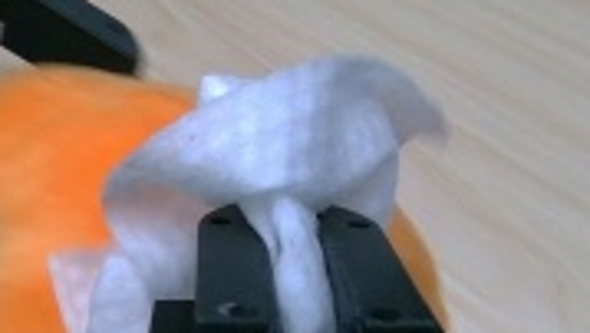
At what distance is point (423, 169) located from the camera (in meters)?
0.271

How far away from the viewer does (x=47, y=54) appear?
0.183m

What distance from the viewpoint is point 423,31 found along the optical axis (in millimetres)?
341

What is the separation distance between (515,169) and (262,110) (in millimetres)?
184

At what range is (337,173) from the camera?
112 mm

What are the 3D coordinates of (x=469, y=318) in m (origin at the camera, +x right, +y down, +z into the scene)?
(0.052, 0.046, 0.223)

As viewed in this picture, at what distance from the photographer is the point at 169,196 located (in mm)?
109

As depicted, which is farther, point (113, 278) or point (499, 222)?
point (499, 222)

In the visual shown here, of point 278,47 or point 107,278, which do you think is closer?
point 107,278

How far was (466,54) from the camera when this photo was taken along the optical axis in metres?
0.327

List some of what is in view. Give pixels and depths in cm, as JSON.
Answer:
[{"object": "white wipe", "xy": [288, 150], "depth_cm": 10.7}]

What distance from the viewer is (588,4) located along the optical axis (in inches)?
14.07

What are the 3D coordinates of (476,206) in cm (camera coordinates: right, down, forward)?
(6.2, 1.4, 25.8)

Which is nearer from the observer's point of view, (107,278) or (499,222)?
(107,278)

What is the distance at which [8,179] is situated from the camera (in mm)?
125

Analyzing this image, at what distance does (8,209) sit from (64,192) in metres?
0.010

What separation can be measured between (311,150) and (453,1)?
273 mm

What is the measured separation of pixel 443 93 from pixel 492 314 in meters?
0.110
